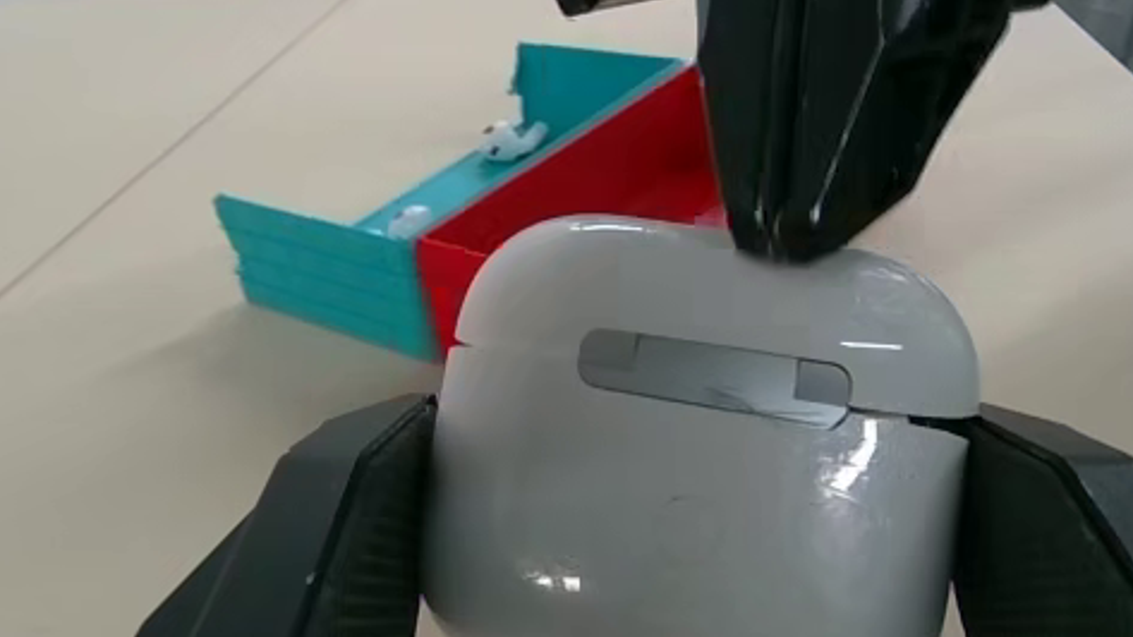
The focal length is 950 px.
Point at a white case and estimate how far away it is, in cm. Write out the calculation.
Pixel: (705, 475)
Edge pixels: (436, 428), (953, 513)
Size in the image = √((953 - 436)² + (513 - 428)²) = 524 px
Actual size ≈ 5.0 cm
Distance = focal length · actual size / size in the image = 950 · 5.0 / 524 = 9.1 cm
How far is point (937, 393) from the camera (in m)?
0.085
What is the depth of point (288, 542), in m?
0.068
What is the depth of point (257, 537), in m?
0.069
